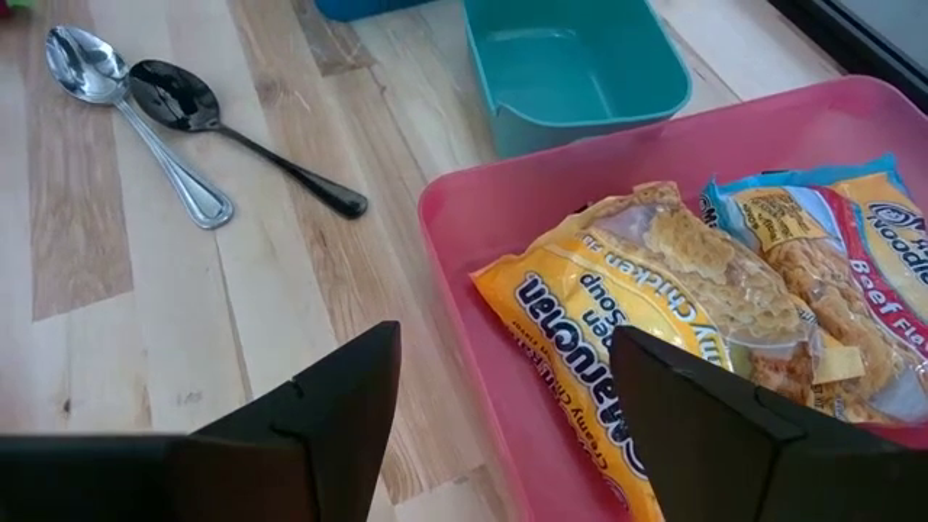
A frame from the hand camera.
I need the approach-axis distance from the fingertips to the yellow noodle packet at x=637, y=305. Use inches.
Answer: approximately 3.4 in
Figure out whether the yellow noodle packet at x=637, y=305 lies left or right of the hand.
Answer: right
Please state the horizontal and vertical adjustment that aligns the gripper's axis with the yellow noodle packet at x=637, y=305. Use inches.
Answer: right 2.5 in, down 1.3 in
